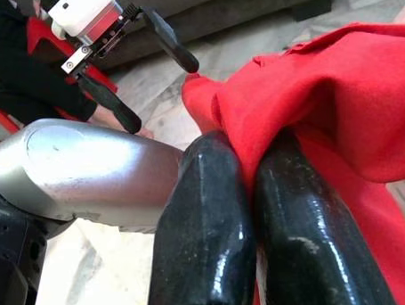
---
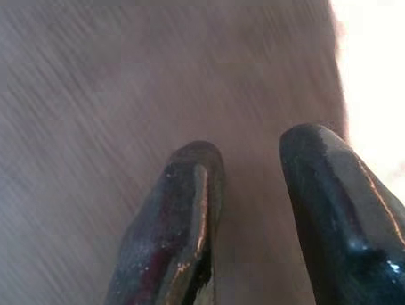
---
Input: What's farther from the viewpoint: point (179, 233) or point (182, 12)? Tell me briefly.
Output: I think point (182, 12).
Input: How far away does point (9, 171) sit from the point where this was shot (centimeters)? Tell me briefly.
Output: About 10.4cm from the camera.
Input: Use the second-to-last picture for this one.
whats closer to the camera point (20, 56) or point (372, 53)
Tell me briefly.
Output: Point (372, 53) is nearer the lens.
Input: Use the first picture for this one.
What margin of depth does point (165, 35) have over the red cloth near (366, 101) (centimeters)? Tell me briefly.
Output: Looks like 22.9cm.
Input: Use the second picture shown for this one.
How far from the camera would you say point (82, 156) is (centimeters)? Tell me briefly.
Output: Roughly 10.6cm.
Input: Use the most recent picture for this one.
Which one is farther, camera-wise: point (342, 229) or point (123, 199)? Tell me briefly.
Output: point (123, 199)
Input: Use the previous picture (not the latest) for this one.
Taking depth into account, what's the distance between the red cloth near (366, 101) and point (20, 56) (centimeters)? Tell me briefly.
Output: Best guess: 104.8cm.
